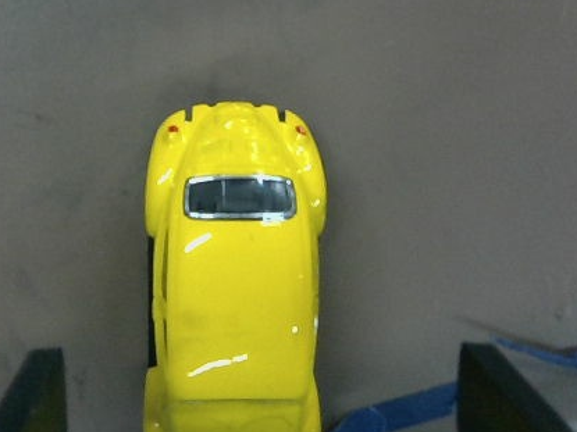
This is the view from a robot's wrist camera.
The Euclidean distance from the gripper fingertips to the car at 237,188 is 4.6 centimetres.
